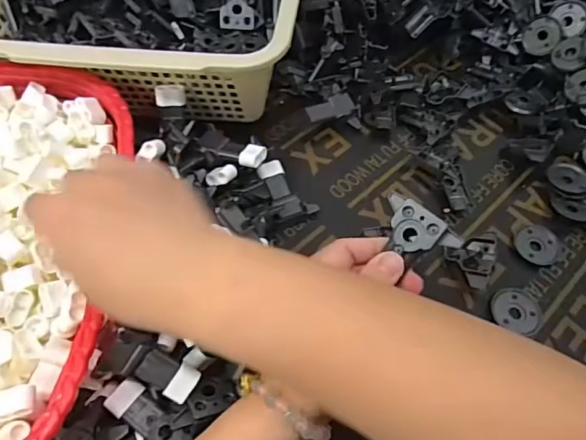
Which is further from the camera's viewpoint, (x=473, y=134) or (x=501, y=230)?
(x=473, y=134)

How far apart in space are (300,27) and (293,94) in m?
0.075

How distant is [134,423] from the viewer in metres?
0.350

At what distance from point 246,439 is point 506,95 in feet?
1.494

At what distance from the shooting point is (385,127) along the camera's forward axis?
53.0 cm

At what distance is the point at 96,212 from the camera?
0.253m

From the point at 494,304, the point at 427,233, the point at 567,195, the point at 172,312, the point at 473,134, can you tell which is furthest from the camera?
the point at 473,134

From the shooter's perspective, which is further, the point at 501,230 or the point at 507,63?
the point at 507,63

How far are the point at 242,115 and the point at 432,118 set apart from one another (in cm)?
20.9

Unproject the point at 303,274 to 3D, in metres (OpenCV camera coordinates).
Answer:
(0.006, 0.028, 0.256)

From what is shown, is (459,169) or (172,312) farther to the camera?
(459,169)

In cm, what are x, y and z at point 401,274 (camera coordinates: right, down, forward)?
(7.4, 3.7, 33.1)

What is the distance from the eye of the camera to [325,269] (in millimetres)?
262

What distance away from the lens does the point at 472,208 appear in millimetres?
483

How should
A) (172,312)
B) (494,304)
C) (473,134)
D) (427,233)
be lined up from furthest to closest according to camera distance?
1. (473,134)
2. (494,304)
3. (427,233)
4. (172,312)

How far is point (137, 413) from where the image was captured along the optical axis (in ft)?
1.150

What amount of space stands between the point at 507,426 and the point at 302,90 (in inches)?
16.06

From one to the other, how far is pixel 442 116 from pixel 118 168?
14.50 inches

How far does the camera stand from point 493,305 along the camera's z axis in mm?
429

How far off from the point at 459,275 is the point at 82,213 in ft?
1.064

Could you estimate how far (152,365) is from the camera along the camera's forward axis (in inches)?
13.39

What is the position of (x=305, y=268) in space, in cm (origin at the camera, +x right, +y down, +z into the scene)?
(0.7, 2.5, 25.7)

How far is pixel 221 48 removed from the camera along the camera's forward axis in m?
0.471
